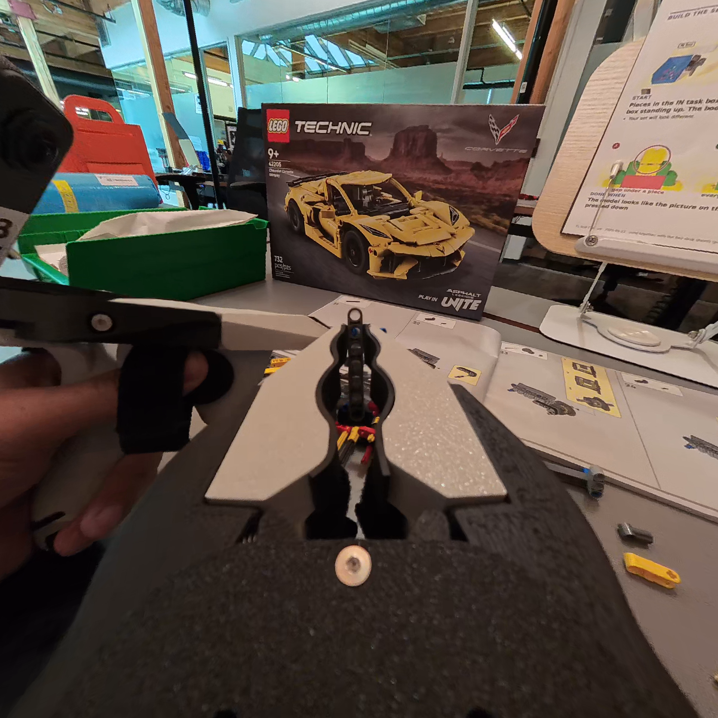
Can you tell how far the spot at pixel (x=70, y=80) is from the camera? (Unit: cm) Round it. Spell it out.
Answer: four hundred eighty-three centimetres
Is distance camera to the black beam assembly @ (x=355, y=373) smaller than 7 centimetres?
Answer: no
Is the separation between the green bin @ (x=167, y=264) and the camera under 20 centimetres?
Answer: no
The spot at pixel (x=232, y=261) to the black beam assembly @ (x=355, y=373), how far? (Unit: cm) Round it. Spell it out.
Answer: forty-four centimetres
